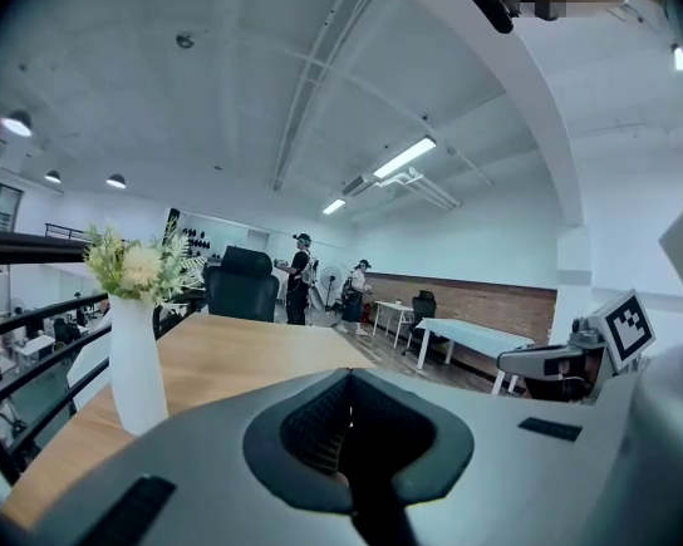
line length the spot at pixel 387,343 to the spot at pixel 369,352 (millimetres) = 715
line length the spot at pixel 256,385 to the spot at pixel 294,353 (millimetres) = 264
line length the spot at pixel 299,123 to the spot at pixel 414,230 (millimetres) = 2999
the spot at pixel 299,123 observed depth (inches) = 95.7
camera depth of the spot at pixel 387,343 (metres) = 3.363
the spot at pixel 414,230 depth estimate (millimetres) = 3903
